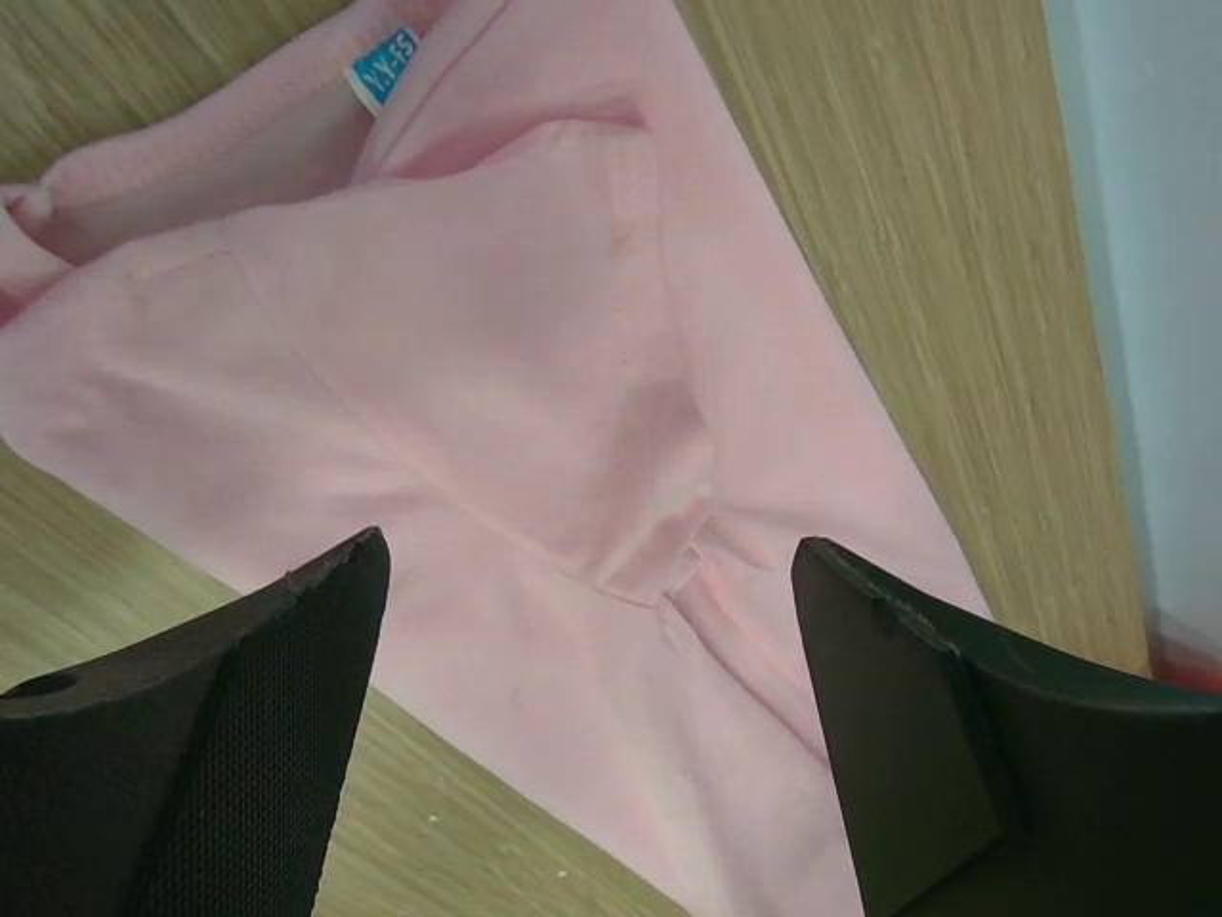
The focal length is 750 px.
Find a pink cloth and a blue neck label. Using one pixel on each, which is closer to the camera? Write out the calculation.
Pink cloth: at (575, 440), depth ~ 27.1 cm
Blue neck label: at (382, 67), depth ~ 20.4 cm
Compare the depths: 20.4 < 27.1
Answer: blue neck label
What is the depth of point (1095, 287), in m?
0.386
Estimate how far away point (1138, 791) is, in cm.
5.7
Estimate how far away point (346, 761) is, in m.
0.127
